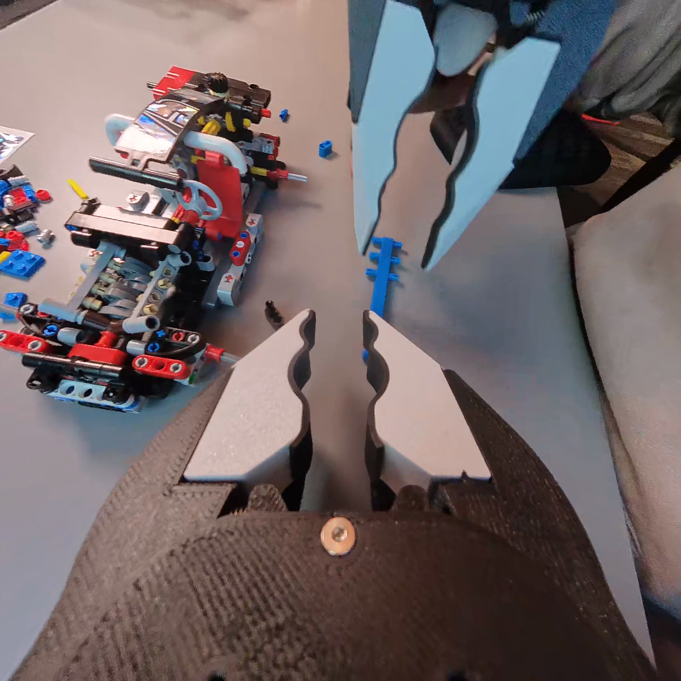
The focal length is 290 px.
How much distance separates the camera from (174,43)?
0.318m

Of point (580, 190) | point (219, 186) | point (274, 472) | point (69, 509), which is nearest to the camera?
point (274, 472)

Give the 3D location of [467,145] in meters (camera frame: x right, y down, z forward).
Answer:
(0.062, -0.096, 0.140)

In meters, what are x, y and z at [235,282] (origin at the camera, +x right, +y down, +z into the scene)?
(-0.065, -0.036, 0.176)

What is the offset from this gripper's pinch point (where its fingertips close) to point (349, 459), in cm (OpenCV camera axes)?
(0.5, 7.8, 0.0)

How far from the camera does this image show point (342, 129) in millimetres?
286

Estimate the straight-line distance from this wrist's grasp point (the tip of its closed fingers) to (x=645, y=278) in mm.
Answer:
195

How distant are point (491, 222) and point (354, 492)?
0.801ft

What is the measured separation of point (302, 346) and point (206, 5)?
1.742ft

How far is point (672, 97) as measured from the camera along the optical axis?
0.810ft

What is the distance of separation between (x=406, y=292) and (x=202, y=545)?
187mm

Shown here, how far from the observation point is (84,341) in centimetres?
13.6

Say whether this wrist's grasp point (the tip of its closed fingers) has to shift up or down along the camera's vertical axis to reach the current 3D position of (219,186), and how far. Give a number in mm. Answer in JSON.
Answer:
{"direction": "up", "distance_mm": 79}

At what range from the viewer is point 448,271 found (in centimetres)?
22.1

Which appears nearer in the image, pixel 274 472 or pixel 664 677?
pixel 274 472

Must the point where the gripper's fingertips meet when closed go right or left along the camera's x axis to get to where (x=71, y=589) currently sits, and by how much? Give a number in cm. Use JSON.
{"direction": "left", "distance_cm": 4.4}

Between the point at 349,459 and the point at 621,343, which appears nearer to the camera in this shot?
the point at 349,459

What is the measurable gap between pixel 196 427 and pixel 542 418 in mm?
194

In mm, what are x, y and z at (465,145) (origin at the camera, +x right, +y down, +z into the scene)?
(62, -97, 142)

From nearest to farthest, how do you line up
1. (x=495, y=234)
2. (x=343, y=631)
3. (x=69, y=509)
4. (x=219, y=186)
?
(x=343, y=631) < (x=69, y=509) < (x=219, y=186) < (x=495, y=234)

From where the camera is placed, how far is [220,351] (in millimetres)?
150

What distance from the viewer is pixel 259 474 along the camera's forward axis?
64 millimetres

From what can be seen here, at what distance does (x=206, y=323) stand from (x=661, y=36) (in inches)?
14.80

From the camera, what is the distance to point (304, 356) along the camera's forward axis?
0.342 ft

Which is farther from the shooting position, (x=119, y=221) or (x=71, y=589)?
(x=119, y=221)

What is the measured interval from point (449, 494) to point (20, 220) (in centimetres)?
29.3

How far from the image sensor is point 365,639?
0.040 metres
